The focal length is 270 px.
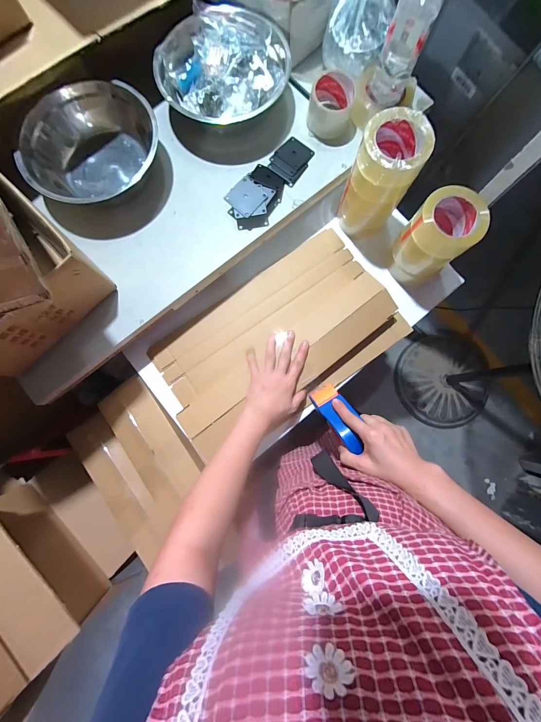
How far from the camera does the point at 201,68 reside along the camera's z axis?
51.7 cm

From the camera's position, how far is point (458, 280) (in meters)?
0.622

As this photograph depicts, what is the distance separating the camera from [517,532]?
1.104ft

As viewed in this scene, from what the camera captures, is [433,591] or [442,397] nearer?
[433,591]

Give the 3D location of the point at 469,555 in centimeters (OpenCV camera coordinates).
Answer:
(16.0, 15.6, 21.8)

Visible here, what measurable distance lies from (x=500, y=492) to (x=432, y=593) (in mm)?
1490

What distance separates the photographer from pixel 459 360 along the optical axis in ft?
4.259

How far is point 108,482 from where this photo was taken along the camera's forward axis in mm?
595

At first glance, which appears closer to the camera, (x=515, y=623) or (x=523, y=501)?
(x=515, y=623)

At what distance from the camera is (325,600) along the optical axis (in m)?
0.210

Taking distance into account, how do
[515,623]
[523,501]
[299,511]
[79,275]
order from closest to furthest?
[515,623], [299,511], [79,275], [523,501]

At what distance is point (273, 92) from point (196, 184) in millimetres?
222

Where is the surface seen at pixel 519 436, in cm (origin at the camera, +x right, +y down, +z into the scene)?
(120.0, 36.4, 130.6)

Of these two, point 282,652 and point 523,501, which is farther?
point 523,501

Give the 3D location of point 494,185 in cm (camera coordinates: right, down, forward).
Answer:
(46.4, -36.2, 56.2)

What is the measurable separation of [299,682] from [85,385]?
29.27 inches

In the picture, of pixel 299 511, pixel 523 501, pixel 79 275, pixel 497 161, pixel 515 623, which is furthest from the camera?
pixel 523 501

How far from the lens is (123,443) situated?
588 millimetres

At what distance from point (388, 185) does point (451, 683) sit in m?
0.614

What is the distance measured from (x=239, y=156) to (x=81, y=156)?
12.27 inches

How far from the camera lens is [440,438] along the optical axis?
126.6 cm

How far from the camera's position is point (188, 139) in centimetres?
56.8

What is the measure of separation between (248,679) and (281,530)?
0.201 meters
